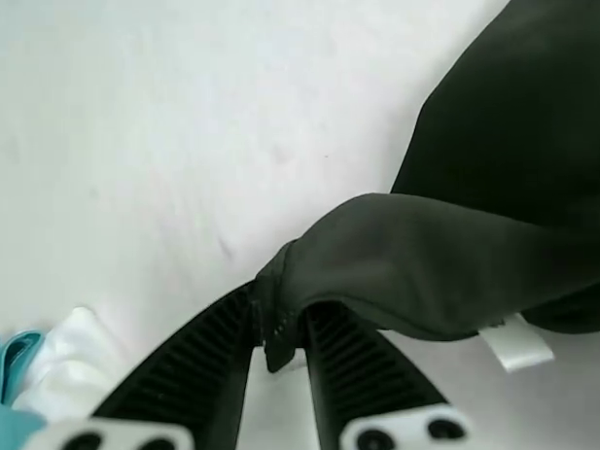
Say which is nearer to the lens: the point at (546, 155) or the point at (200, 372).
The point at (200, 372).
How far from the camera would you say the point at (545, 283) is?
13.1 cm.
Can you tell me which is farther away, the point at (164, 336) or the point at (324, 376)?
The point at (164, 336).
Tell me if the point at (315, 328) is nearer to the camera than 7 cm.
Nope.
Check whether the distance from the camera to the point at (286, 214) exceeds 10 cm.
Yep.
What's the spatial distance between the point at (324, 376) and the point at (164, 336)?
13.5 cm.
